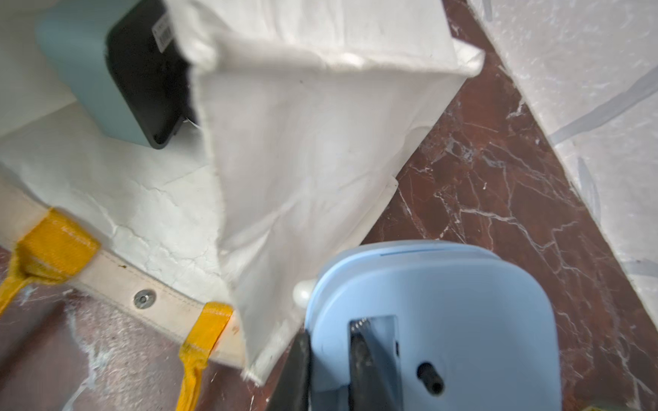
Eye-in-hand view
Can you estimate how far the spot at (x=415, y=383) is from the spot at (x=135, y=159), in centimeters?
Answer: 27.9
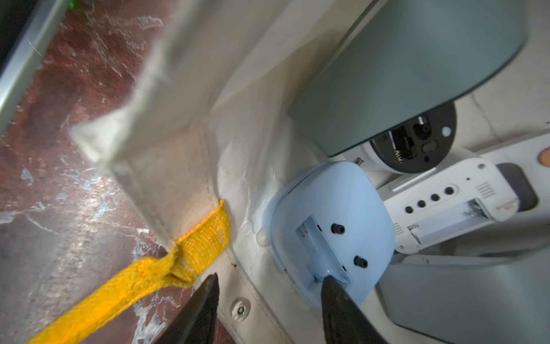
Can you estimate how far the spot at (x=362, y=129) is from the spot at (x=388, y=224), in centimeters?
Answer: 8.4
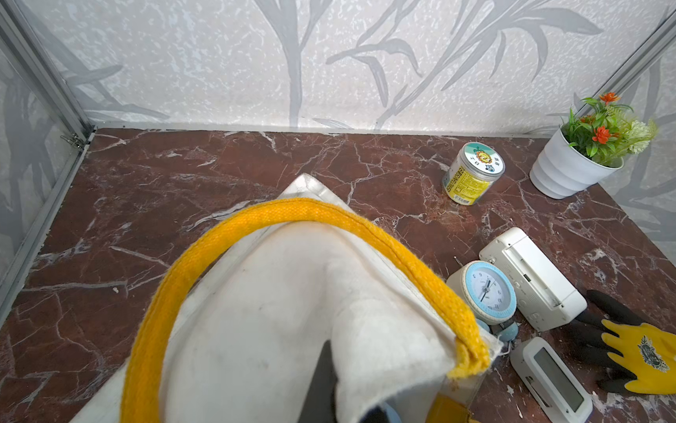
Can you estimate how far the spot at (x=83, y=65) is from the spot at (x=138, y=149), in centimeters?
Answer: 14.2
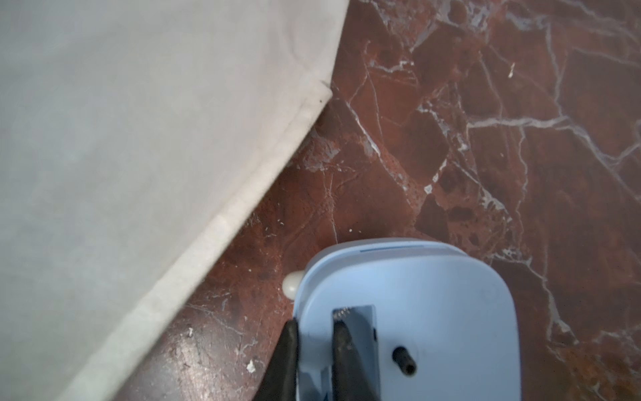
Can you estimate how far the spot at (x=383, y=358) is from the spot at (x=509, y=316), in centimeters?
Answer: 5.2
